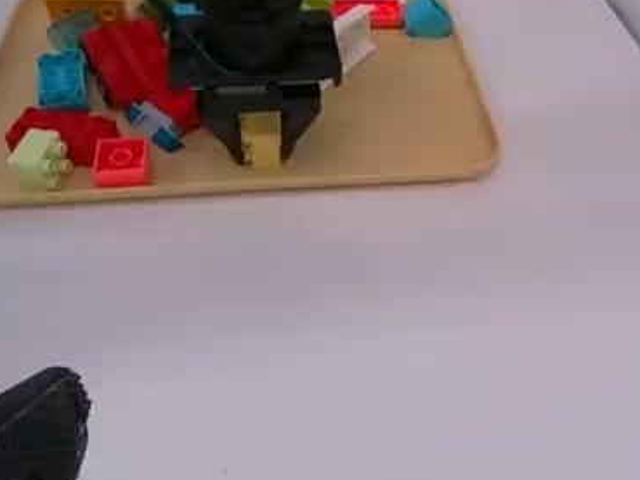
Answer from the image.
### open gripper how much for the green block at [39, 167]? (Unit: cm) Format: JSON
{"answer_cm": 3.3}

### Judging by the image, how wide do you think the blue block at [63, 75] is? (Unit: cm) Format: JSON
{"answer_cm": 3.4}

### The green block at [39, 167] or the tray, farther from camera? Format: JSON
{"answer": "tray"}

